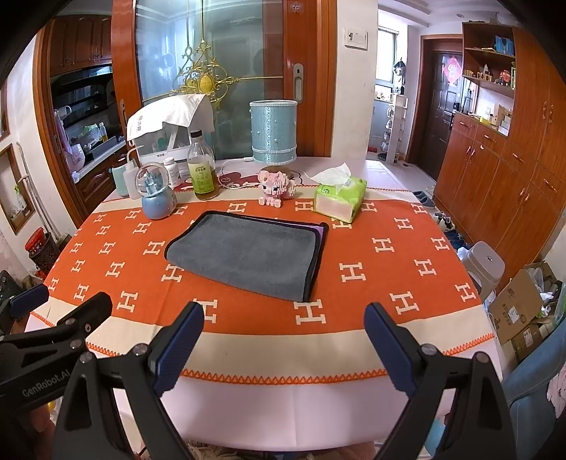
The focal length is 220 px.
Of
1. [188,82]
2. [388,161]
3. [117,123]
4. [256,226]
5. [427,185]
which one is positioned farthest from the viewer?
[388,161]

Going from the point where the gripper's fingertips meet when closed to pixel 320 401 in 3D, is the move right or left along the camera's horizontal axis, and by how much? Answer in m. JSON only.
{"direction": "right", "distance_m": 0.047}

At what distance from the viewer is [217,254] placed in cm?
41.0

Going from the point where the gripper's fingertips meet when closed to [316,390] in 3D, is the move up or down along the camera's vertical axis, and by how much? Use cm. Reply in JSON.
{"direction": "down", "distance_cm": 16.1}

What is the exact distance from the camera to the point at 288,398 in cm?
23.2

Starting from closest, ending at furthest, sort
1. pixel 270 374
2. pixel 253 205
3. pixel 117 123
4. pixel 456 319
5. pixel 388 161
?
pixel 270 374
pixel 456 319
pixel 253 205
pixel 117 123
pixel 388 161

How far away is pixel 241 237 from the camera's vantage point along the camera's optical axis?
1.472 ft

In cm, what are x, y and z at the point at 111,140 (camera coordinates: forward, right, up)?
(127.3, -150.9, 89.8)

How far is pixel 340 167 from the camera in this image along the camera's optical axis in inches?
22.03

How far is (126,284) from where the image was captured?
360mm

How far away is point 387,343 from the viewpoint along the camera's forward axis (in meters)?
0.09

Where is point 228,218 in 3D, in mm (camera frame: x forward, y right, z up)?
(495, -131, 58)

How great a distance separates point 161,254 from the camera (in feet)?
1.40

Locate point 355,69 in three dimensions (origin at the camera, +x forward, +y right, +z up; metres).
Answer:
(0.572, 0.262, 0.640)

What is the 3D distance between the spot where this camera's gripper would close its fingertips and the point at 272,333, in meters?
0.20

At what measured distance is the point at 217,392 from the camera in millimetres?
234

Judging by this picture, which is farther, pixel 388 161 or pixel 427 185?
pixel 388 161

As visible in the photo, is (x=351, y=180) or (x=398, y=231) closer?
(x=398, y=231)

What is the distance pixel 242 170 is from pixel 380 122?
299.6 cm

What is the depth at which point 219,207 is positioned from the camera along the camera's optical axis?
552 mm

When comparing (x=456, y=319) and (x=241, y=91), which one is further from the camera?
(x=241, y=91)

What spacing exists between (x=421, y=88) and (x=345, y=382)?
350.3cm

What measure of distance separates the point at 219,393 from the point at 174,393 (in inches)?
2.69

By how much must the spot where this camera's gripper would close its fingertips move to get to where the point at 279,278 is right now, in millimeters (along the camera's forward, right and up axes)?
(231, -9, -22)

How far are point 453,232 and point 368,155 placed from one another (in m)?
1.83

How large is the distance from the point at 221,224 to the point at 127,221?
1.073ft

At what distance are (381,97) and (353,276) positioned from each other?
3.65 metres
